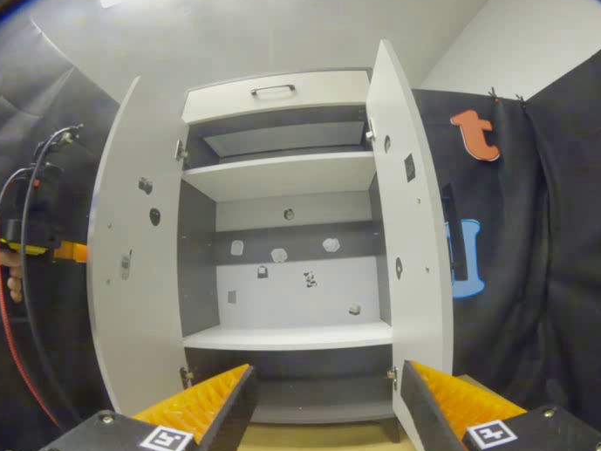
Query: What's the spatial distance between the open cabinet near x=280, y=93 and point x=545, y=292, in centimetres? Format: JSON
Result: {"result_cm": 106.0}
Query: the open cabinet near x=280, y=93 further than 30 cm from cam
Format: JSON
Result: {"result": true}
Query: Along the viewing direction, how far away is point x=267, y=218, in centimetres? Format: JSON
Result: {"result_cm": 80.4}
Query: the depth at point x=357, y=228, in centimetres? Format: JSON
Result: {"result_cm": 77.3}
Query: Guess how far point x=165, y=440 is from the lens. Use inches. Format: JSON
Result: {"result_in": 2.3}
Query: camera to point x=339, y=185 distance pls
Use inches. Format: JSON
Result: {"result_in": 29.3}
